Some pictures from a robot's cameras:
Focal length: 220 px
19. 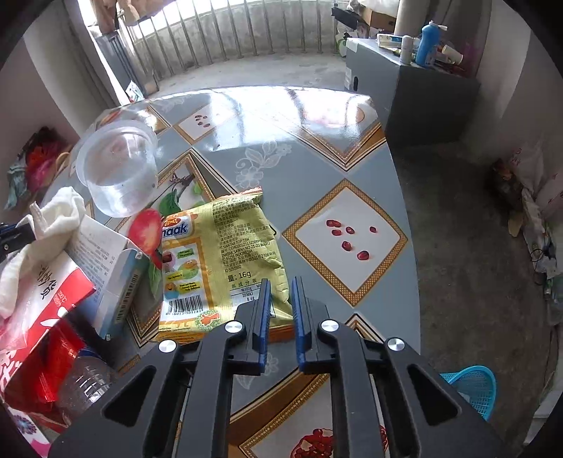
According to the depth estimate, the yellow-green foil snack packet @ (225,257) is 13.3 centimetres from the camera.
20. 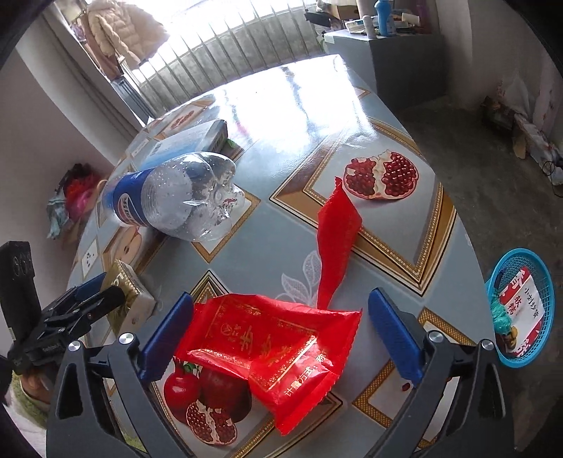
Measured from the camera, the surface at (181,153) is 22.1 centimetres away.
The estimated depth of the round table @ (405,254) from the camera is 11.8 centimetres.
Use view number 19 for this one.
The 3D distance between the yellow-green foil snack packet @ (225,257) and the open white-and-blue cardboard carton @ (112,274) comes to 8.2 centimetres.
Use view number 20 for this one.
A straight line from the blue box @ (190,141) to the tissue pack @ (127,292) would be 18.2 centimetres long.
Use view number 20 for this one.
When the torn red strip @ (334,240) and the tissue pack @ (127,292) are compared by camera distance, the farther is the tissue pack.
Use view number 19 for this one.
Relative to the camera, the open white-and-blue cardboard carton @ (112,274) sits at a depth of 11.3 centimetres.
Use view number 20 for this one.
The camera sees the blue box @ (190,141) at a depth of 22.9 centimetres.
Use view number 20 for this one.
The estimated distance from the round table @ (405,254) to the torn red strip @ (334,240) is 4.8 centimetres.
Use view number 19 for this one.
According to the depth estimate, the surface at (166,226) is 14.2 centimetres from the camera.
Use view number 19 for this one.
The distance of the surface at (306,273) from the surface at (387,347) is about 7.7 centimetres.
